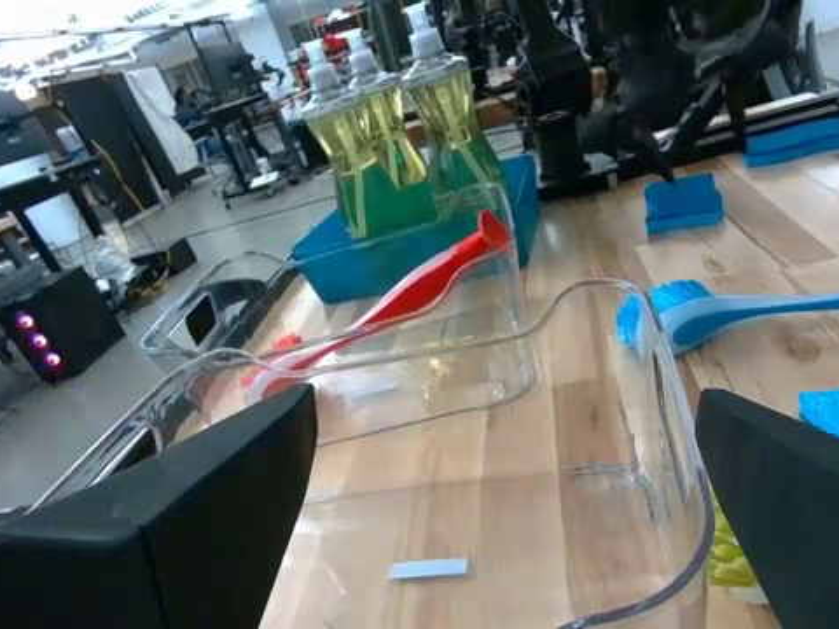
[request] If the robot clears objects from left to right in the image, which does it pick first, the teal brush @ [698, 313] or the red brush @ [422, 289]? Return JSON.
[reply] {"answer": "the red brush"}
[request] Were the wrist camera rolled upside down about its lens axis, would the teal brush @ [698, 313] show up to the left or right of the red brush @ [422, 289]? Return JSON.
[reply] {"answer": "left"}
